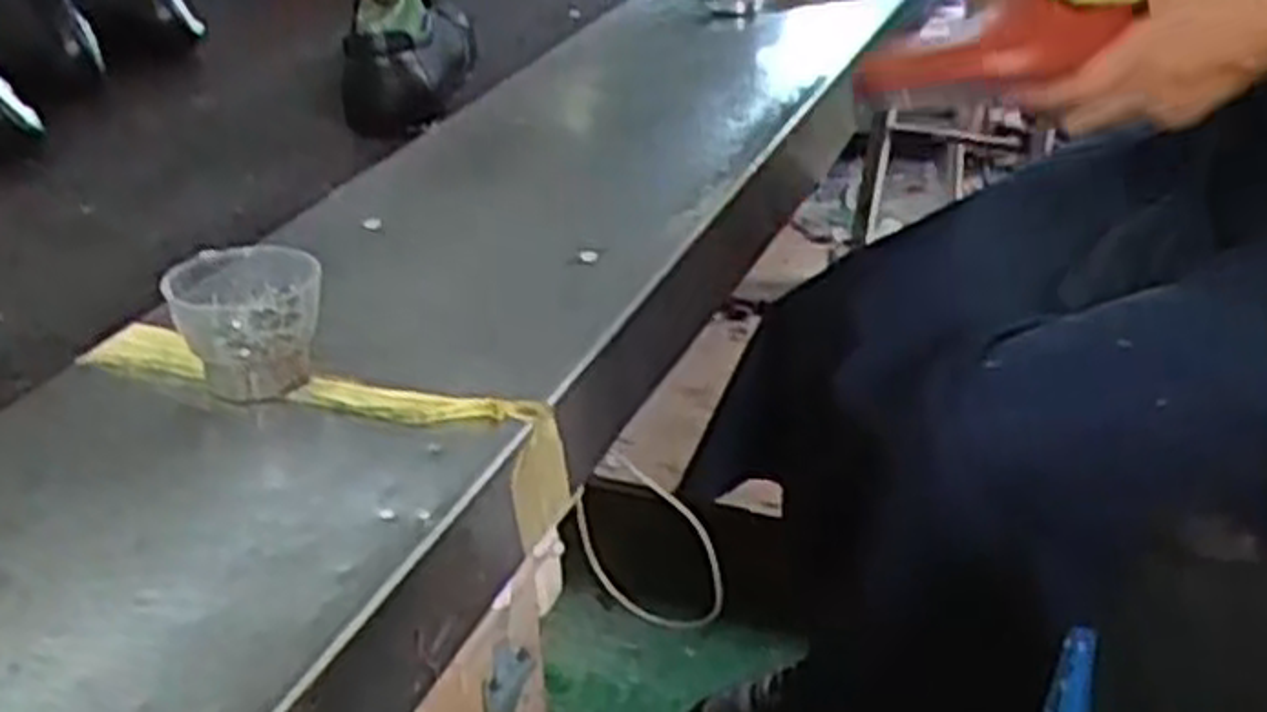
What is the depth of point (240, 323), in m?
0.54
